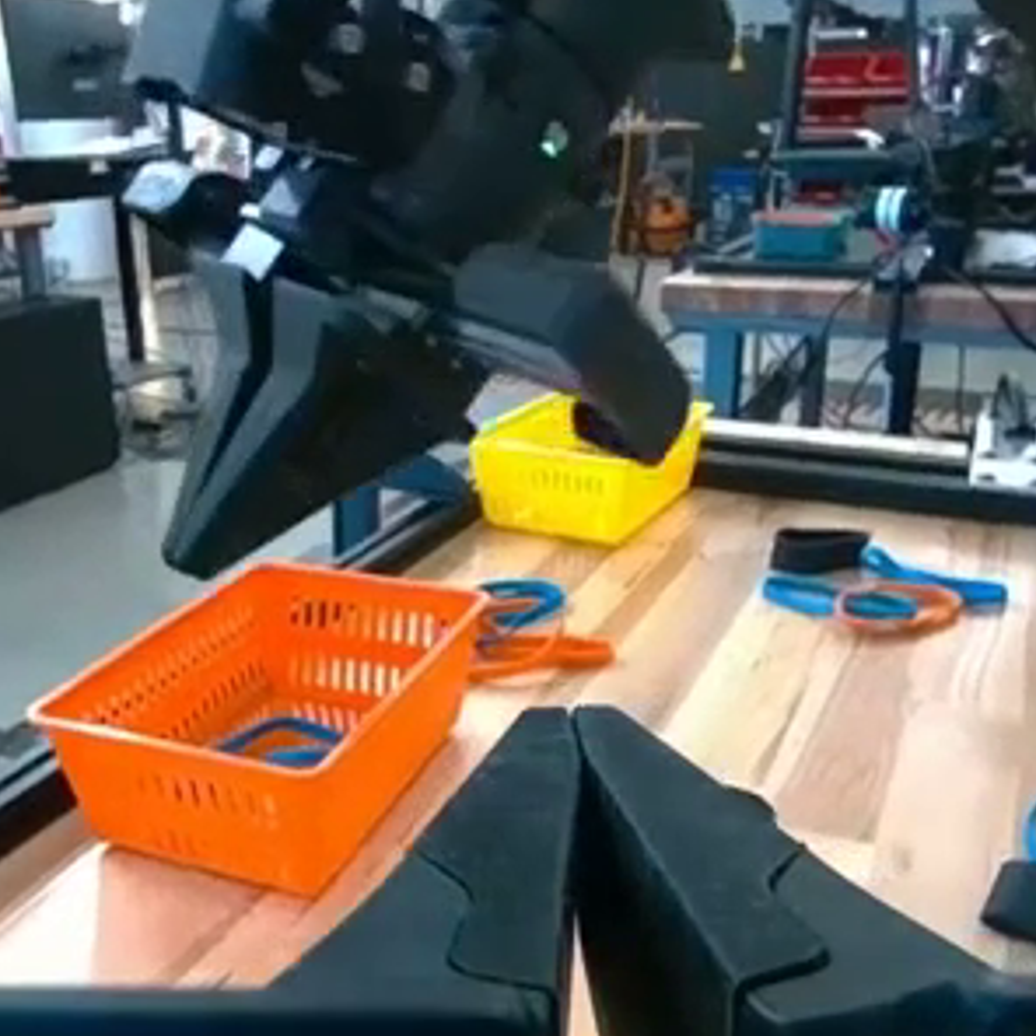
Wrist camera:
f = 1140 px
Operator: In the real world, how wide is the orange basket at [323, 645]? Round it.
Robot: 5 inches
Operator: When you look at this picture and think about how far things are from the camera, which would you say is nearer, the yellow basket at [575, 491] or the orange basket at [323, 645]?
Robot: the orange basket
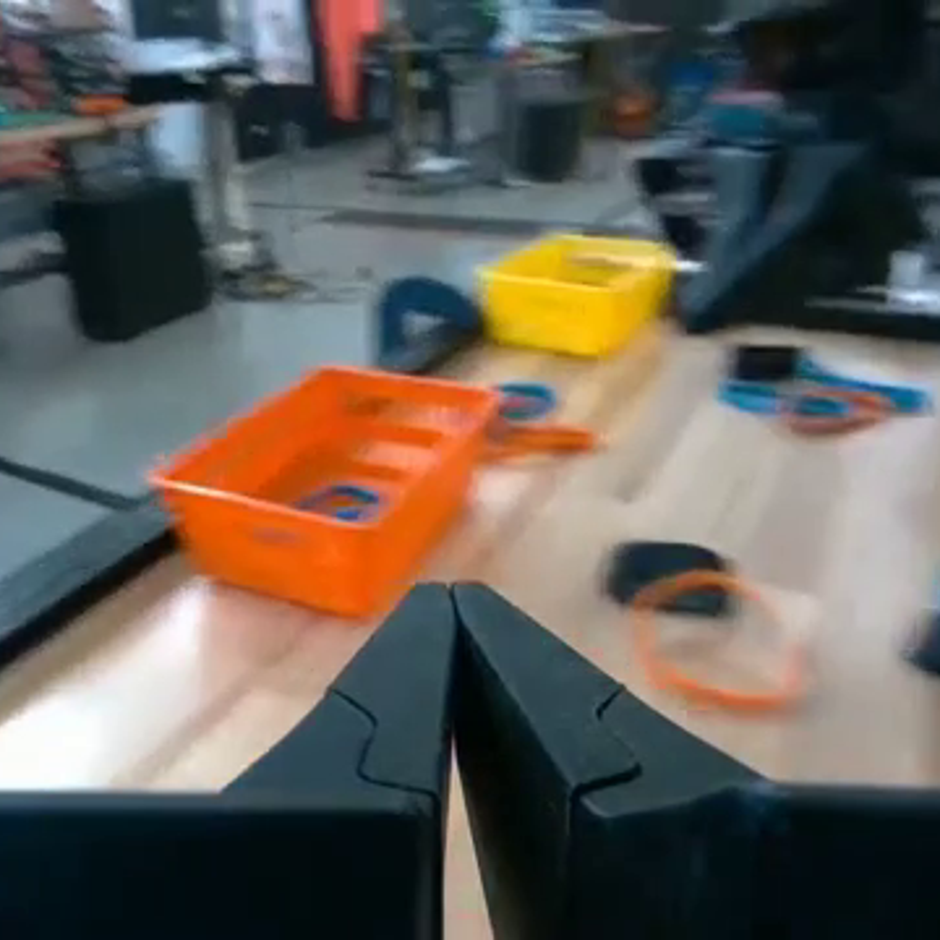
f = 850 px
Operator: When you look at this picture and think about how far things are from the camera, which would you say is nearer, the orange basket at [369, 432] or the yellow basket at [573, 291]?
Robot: the orange basket
